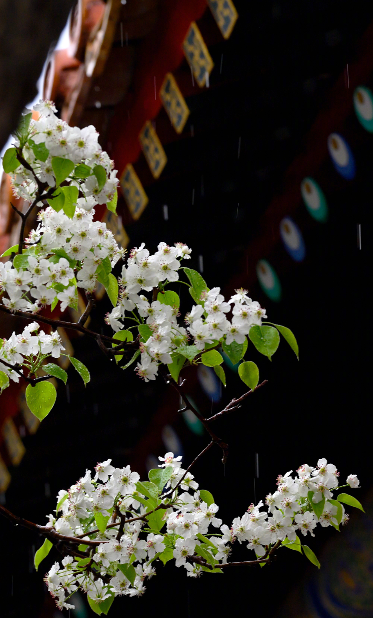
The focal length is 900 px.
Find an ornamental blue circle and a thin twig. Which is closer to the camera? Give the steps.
Ornamental blue circle: pixel (341, 156), depth: about 168.5 cm
Thin twig: pixel (200, 418), depth: about 102.3 cm
Compare the depths: 102.3 < 168.5
Closer to the camera: thin twig
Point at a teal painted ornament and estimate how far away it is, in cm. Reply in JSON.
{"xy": [314, 199], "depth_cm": 170.7}
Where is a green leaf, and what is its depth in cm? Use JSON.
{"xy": [41, 398], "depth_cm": 110.2}
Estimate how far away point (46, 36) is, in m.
0.635
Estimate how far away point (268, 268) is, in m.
1.841
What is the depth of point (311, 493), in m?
1.181
